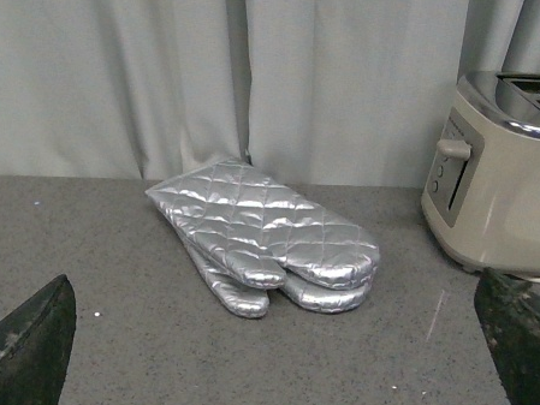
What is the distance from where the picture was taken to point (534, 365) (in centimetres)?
8.6

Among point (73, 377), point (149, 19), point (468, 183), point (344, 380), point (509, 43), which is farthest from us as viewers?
point (509, 43)

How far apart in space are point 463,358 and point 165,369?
0.27m

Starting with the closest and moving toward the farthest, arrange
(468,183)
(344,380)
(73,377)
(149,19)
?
(73,377)
(344,380)
(468,183)
(149,19)

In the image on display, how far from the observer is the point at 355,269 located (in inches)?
18.82

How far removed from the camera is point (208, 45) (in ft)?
1.86

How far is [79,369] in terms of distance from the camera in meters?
0.40

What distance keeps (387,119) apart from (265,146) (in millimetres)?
164

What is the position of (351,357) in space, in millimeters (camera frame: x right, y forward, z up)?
(73, 443, -140)

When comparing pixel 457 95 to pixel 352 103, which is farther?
pixel 352 103

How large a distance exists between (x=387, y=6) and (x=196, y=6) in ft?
0.72

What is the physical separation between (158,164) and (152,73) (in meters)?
0.13

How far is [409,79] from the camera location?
61.0 centimetres

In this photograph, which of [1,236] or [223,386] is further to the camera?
[1,236]

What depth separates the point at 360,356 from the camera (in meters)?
0.45

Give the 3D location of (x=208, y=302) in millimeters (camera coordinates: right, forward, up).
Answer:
(-63, 486, -101)

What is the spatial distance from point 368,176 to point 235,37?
271mm

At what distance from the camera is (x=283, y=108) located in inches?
24.25

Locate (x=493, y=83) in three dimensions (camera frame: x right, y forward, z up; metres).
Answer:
(0.247, 0.553, 0.132)

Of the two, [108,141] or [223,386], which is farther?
[108,141]

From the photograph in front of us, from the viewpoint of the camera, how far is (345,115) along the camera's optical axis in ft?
2.12

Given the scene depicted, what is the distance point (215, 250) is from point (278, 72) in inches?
9.27

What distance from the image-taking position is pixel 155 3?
0.56 meters
